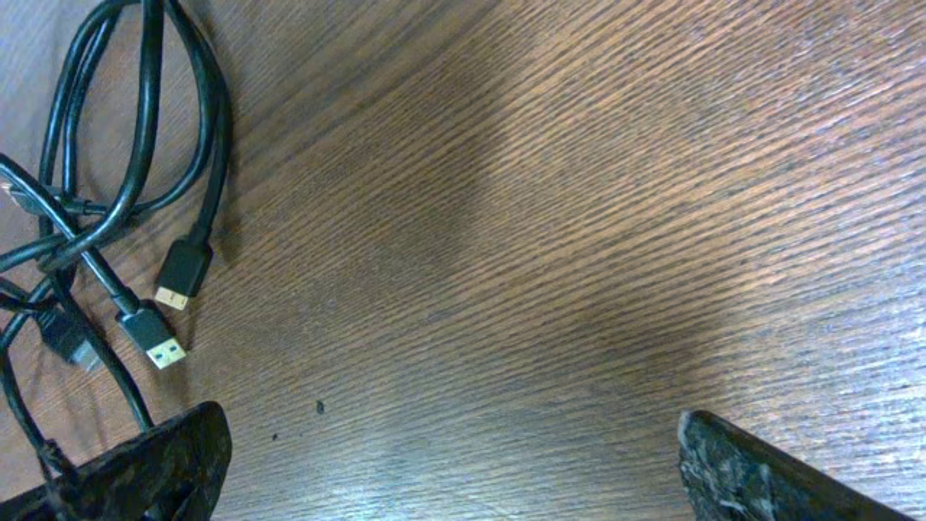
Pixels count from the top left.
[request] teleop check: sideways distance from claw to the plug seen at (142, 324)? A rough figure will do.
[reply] 14 cm to the left
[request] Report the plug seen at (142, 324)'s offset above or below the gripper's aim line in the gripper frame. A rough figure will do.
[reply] 4 cm down
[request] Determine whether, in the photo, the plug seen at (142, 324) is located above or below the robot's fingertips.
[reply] above
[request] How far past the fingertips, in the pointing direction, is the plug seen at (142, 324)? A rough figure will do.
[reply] 10 cm
